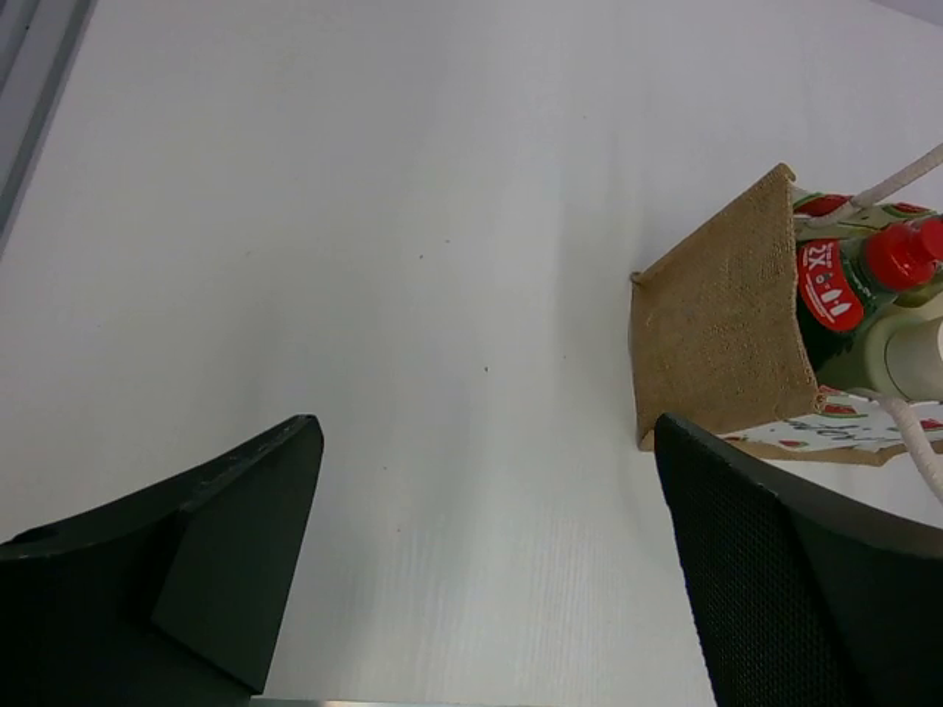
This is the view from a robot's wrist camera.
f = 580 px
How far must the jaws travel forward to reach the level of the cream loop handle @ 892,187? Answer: roughly 18.2 centimetres
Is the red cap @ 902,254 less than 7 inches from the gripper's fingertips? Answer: no
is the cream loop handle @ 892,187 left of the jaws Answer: no
